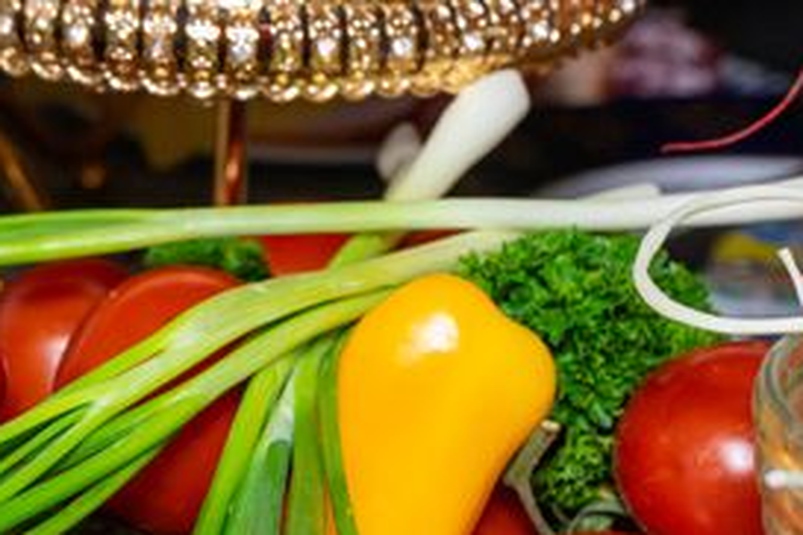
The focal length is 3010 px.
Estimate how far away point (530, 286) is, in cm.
73.0
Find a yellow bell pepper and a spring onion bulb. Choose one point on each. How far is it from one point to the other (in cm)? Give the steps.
Yellow bell pepper: at (425, 448), depth ≈ 69.8 cm
Spring onion bulb: at (463, 136), depth ≈ 80.4 cm
Gap across the image ≈ 8.7 cm
Depth gap = 80.4 − 69.8 = 10.6 cm
Total distance = √(gap across the image² + depth gap²) = √(8.7² + 10.6²) = 13.7 cm
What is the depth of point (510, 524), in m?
0.749
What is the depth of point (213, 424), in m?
0.730
